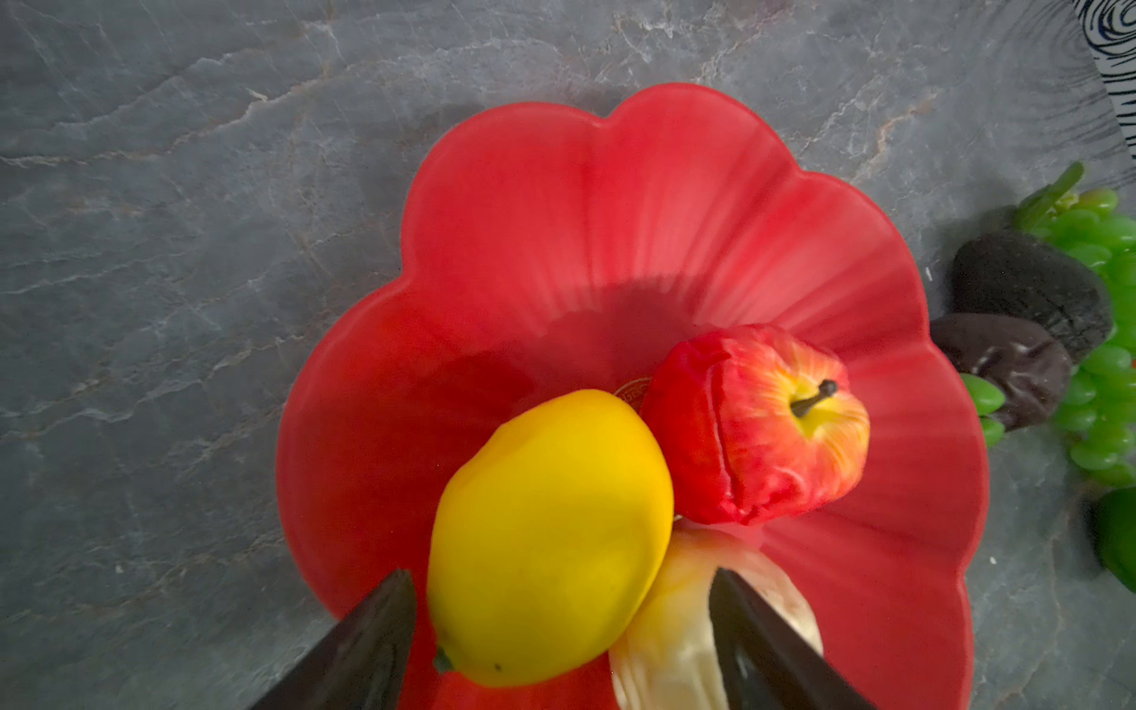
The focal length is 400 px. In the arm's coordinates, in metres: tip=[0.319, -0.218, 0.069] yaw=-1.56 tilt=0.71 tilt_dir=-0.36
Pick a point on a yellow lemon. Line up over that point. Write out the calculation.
Yellow lemon: at (554, 519)
Spot straight below the gripper: (561, 590)
Gap right in the image ≈ -0.003 m
Gap up in the image ≈ 0.015 m
Image right, in the arm's axes = (cos(yaw), sin(yaw)) = (cos(-1.56), sin(-1.56)) = (0.011, -1.000)
Image up, in the arm's axes = (-sin(yaw), cos(yaw)) = (1.000, 0.011)
Move = gap right * image right + gap up * image up = -0.003 * (0.011, -1.000) + 0.015 * (1.000, 0.011) = (0.015, 0.003) m
New position = tip + move = (0.319, -0.218) + (0.015, 0.003) = (0.334, -0.215) m
Length of the move = sqrt(0.015^2 + 0.003^2) = 0.015 m
Lined up to begin with (within 0.02 m)? 0.015 < 0.02, so yes
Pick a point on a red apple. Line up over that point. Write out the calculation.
Red apple: at (755, 418)
Spot straight below the gripper: (561, 590)
Gap right in the image ≈ 0.058 m
Gap up in the image ≈ 0.038 m
Image right, in the arm's axes = (cos(yaw), sin(yaw)) = (cos(-1.56), sin(-1.56)) = (0.011, -1.000)
Image up, in the arm's axes = (-sin(yaw), cos(yaw)) = (1.000, 0.011)
Move = gap right * image right + gap up * image up = 0.058 * (0.011, -1.000) + 0.038 * (1.000, 0.011) = (0.039, -0.058) m
New position = tip + move = (0.319, -0.218) + (0.039, -0.058) = (0.358, -0.276) m
Length of the move = sqrt(0.039^2 + (-0.058)^2) = 0.070 m
Lined up to begin with (within 0.02 m)? 0.070 >= 0.02, so no
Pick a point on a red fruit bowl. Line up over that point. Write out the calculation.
Red fruit bowl: at (597, 240)
Spot straight below the gripper: (561, 590)
Gap right in the image ≈ 0.031 m
Gap up in the image ≈ 0.111 m
Image right, in the arm's axes = (cos(yaw), sin(yaw)) = (cos(-1.56), sin(-1.56)) = (0.011, -1.000)
Image up, in the arm's axes = (-sin(yaw), cos(yaw)) = (1.000, 0.011)
Move = gap right * image right + gap up * image up = 0.031 * (0.011, -1.000) + 0.111 * (1.000, 0.011) = (0.111, -0.030) m
New position = tip + move = (0.319, -0.218) + (0.111, -0.030) = (0.430, -0.248) m
Length of the move = sqrt(0.111^2 + (-0.030)^2) = 0.115 m
Lined up to begin with (within 0.02 m)? 0.115 >= 0.02, so no
